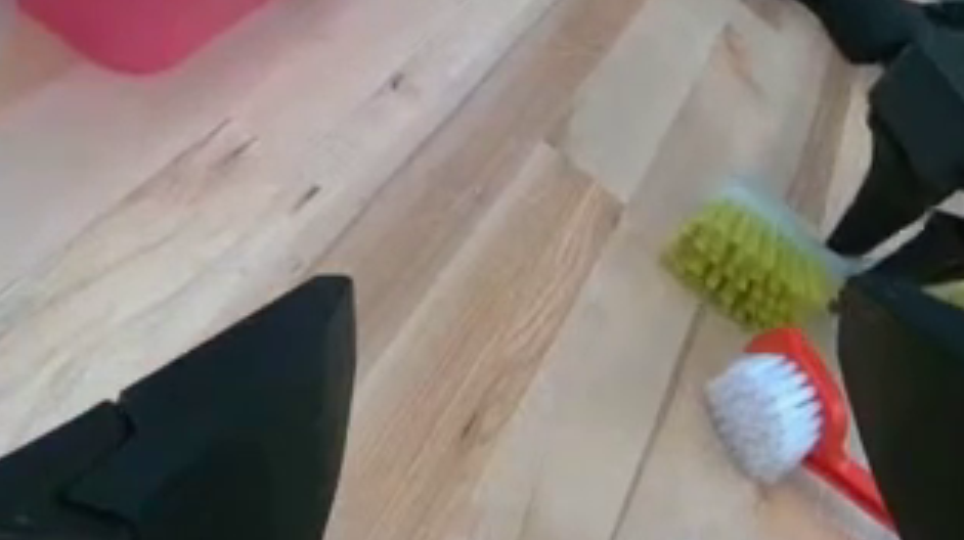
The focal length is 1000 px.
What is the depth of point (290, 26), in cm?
37.6
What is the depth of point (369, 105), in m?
0.370
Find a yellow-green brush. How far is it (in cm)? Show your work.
Position in the image: (747, 256)
Edges: (695, 215), (823, 311)
Span in the image = sqrt((823 - 695)^2 + (311 - 215)^2) = 160 px
Actual span: about 6.4 cm
Distance from the camera = focal length * actual span / span in the image = 1000 * 6.4 / 160 = 40.0 cm
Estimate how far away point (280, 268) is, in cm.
30.1
